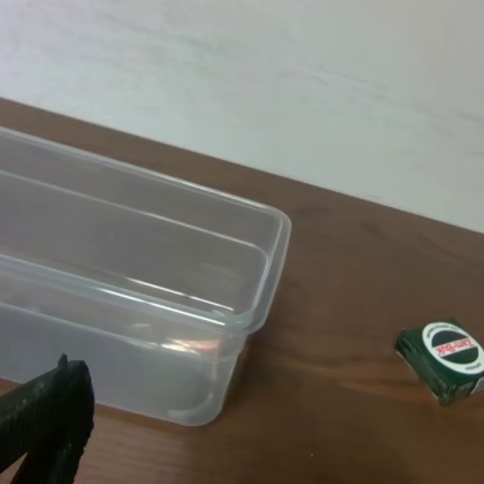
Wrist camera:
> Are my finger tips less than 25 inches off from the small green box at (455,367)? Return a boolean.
True
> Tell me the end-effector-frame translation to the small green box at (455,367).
4.5 inches right / 6.2 inches down / 7.6 inches forward
